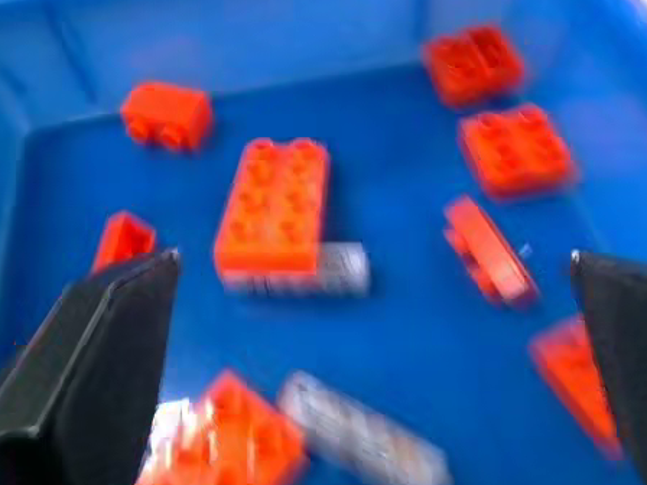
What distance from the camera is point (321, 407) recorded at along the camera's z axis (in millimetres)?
156

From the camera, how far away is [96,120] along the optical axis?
0.765 feet

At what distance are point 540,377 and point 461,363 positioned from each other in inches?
0.87

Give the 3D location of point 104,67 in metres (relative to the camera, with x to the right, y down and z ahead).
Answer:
(-0.087, -0.069, 0.218)

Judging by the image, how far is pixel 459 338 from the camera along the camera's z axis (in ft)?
0.58

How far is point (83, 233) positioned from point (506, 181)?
151 mm

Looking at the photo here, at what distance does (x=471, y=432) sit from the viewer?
16.0 cm

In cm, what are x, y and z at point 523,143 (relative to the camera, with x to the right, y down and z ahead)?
(7.0, -3.5, 20.3)

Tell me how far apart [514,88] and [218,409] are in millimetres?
168

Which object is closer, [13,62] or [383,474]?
[383,474]

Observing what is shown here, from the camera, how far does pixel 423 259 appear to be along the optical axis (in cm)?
19.2

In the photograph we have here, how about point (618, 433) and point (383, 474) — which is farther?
point (383, 474)

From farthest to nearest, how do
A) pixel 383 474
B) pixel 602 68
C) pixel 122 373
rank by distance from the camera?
pixel 602 68 > pixel 383 474 > pixel 122 373

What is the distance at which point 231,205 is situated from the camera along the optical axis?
19.0cm

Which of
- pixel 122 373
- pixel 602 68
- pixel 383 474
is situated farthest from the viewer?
pixel 602 68

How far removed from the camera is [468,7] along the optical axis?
0.23 meters

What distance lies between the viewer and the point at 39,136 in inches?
9.06

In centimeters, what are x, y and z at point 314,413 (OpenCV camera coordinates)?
(-0.3, 4.6, 15.5)

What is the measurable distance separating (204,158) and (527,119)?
120mm

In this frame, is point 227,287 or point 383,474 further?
point 227,287

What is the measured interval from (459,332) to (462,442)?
0.03 meters

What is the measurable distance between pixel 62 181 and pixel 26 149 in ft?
0.09

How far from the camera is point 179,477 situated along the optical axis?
0.14 meters
